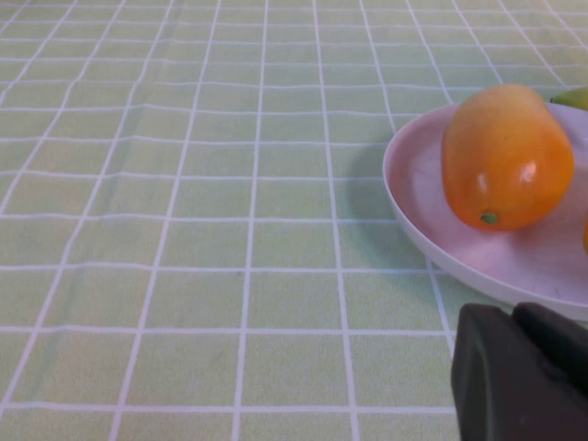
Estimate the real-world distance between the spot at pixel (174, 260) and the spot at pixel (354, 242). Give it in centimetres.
About 9.9 centimetres
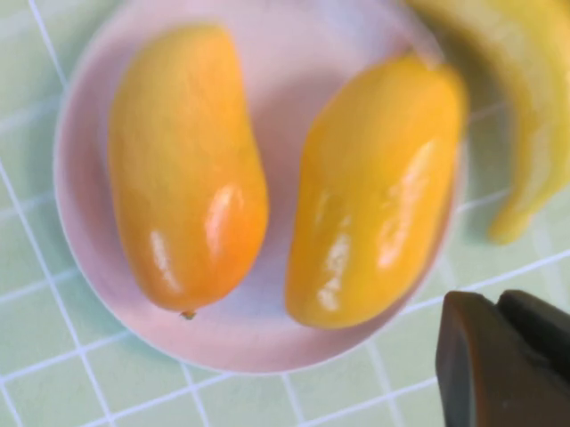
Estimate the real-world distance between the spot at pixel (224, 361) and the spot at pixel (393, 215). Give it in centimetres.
About 12.0 centimetres
